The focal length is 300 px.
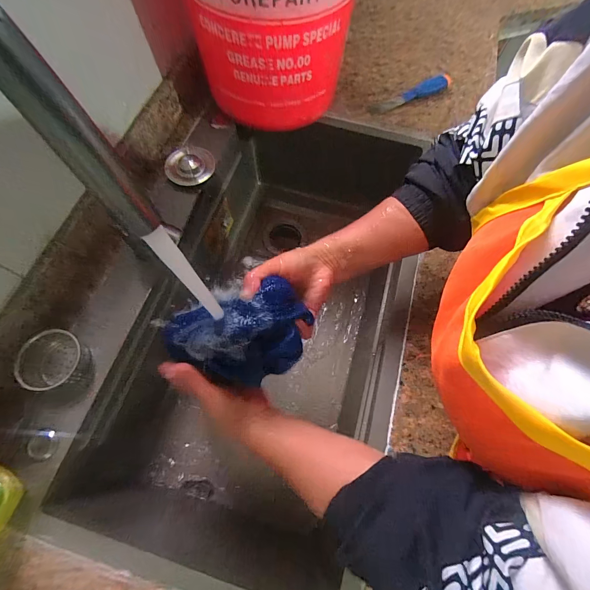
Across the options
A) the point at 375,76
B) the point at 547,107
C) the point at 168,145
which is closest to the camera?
the point at 547,107

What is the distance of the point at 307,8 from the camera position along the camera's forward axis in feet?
1.314

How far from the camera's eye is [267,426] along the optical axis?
0.328 meters

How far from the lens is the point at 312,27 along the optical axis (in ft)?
1.389

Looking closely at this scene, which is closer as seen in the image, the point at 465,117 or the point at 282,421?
the point at 282,421

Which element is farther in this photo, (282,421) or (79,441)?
(79,441)

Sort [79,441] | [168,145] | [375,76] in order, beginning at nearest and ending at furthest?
[79,441]
[168,145]
[375,76]

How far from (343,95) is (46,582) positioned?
2.780 feet

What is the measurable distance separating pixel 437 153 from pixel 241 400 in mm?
338

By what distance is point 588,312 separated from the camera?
0.153 m

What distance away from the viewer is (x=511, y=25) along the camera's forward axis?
74.5 cm

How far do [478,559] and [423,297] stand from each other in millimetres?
330

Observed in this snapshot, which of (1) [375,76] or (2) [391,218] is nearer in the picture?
(2) [391,218]

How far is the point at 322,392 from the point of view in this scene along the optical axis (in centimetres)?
59.0

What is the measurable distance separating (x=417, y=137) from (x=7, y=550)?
0.829 meters

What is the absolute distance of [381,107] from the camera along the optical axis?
60.3cm

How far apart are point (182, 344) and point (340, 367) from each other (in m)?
0.362

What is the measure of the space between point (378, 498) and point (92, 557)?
0.330 metres

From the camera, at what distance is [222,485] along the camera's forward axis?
52.8cm

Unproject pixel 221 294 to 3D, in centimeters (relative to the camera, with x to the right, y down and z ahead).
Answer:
(-7.9, -0.1, 32.4)

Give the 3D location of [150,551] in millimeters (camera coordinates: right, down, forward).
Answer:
(-162, 287, 340)

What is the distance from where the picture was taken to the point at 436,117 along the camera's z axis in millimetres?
594

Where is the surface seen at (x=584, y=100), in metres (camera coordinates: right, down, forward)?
(0.162, -0.109, 0.169)
